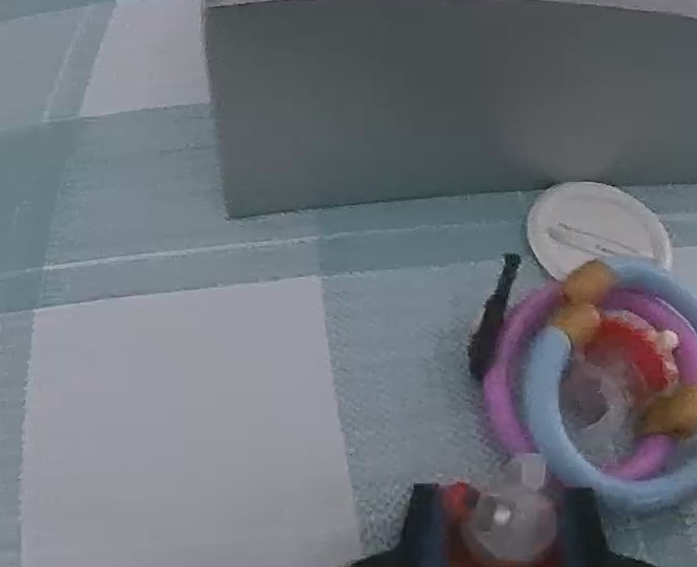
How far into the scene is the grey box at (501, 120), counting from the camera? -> Approximately 16 centimetres.
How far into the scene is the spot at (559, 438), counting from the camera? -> Approximately 12 centimetres.
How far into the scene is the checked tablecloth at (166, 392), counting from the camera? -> Approximately 14 centimetres.
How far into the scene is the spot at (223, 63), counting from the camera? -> Approximately 13 centimetres.
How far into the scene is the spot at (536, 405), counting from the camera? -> Approximately 12 centimetres.
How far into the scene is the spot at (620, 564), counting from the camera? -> Approximately 8 centimetres.
